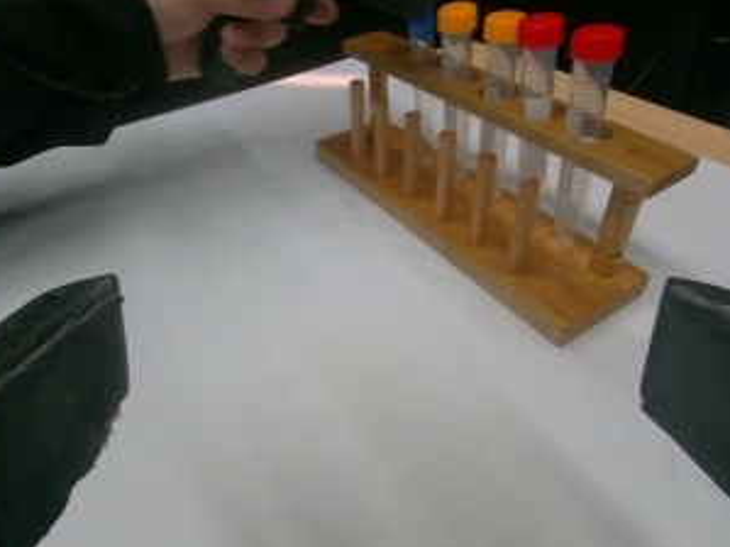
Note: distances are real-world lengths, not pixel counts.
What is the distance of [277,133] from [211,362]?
253 millimetres

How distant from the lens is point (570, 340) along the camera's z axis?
27.6cm

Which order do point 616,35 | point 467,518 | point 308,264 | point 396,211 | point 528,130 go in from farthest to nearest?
point 396,211 → point 308,264 → point 528,130 → point 616,35 → point 467,518

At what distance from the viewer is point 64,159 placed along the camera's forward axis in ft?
1.434

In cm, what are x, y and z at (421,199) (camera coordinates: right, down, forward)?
(3.6, -4.9, 35.0)

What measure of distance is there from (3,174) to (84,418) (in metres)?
0.450

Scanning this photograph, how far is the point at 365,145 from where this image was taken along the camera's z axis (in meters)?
0.386

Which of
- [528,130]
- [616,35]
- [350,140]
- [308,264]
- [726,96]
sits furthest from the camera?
[726,96]

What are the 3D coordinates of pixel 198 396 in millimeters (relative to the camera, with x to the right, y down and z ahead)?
(-81, 60, 255)

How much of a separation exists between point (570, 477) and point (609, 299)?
0.323 feet

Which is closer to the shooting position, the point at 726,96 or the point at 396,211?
the point at 396,211

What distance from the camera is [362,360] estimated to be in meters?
0.271

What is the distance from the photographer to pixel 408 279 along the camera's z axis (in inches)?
12.40

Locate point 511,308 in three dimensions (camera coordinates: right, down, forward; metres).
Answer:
(0.079, 0.019, 0.293)

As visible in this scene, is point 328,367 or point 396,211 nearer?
point 328,367

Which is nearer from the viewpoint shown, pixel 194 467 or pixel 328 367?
pixel 194 467

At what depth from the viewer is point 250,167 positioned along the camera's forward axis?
416mm

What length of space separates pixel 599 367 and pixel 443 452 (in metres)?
0.092

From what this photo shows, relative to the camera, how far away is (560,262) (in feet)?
0.988

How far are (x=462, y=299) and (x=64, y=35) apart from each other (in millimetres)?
277

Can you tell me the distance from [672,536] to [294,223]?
0.850 ft

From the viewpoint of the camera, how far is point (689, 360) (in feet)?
0.270

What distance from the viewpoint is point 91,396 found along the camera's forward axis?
7.6 cm
